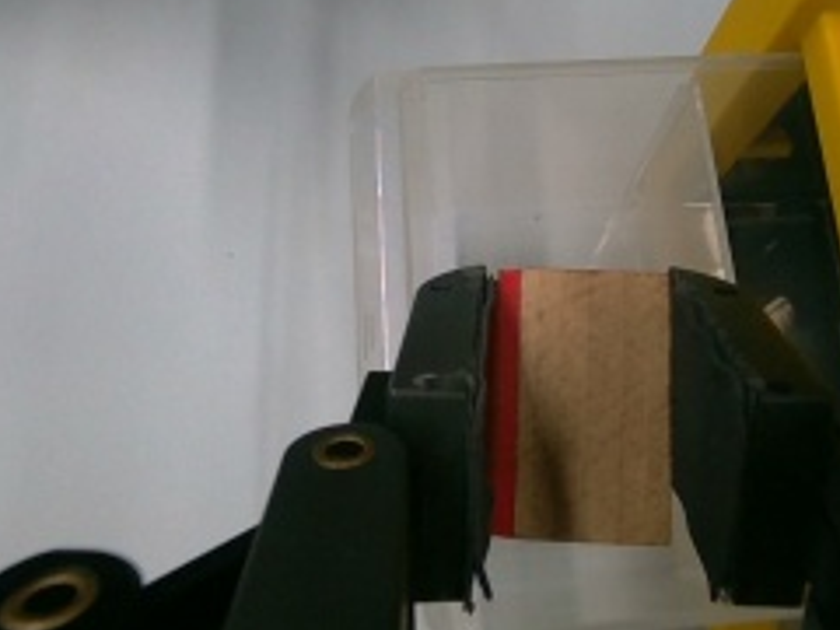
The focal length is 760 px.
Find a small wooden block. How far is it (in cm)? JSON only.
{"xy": [579, 348], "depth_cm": 8.1}
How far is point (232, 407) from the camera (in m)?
0.24
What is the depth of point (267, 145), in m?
0.27
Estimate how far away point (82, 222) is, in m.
0.26
